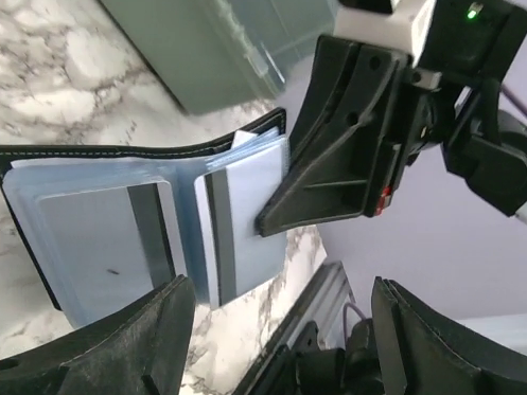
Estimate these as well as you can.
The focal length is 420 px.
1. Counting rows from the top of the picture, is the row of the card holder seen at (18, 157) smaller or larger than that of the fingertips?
Smaller.
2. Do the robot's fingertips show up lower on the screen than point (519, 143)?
Yes.
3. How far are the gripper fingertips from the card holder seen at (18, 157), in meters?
0.124 m.
